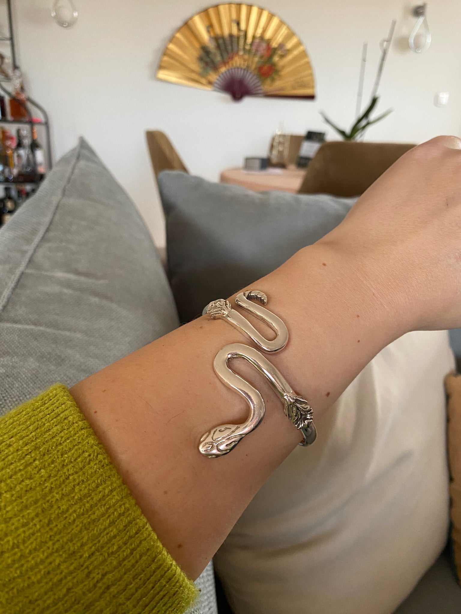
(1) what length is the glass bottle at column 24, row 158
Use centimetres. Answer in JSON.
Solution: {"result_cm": 28}
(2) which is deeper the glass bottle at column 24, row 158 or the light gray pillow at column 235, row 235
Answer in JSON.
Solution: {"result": "glass bottle"}
